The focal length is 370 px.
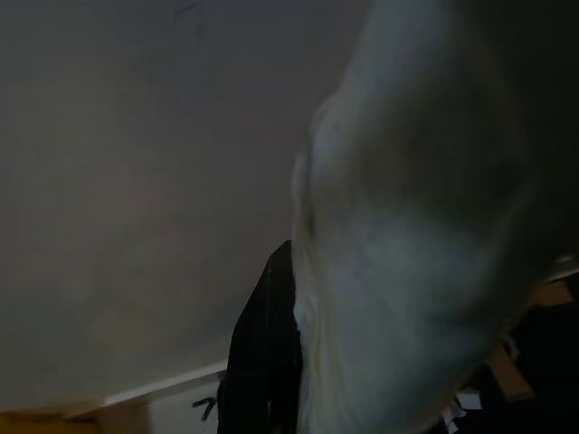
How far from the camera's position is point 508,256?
0.359 feet

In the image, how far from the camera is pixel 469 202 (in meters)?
0.11

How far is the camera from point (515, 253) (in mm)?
112

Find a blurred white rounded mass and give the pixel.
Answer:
(407, 270)

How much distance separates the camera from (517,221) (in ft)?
0.37

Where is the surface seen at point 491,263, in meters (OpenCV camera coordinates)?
(0.056, 0.014, 0.104)

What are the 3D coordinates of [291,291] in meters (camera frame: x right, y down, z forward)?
(0.000, 0.016, 0.075)

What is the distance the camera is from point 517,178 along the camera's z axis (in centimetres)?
11.4

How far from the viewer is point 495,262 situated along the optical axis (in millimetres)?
105

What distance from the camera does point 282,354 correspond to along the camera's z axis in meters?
0.07

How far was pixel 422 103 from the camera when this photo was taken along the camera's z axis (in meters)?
0.11
